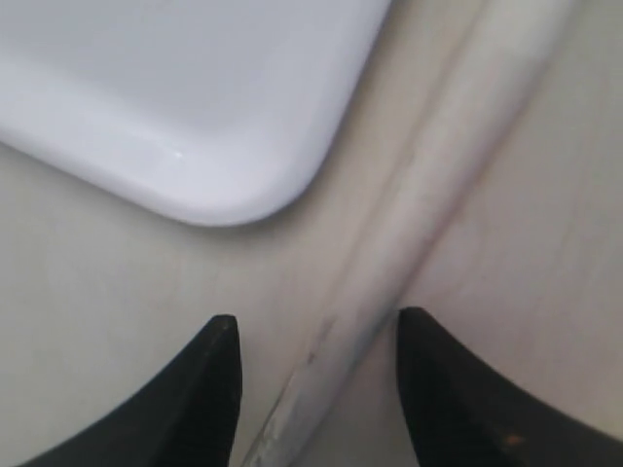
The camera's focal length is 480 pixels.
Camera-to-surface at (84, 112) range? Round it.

11 centimeters

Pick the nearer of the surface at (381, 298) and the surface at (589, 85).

The surface at (589, 85)

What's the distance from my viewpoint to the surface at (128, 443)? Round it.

7 centimeters

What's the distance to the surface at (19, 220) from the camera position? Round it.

14 centimeters

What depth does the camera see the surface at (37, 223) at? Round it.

14 centimeters

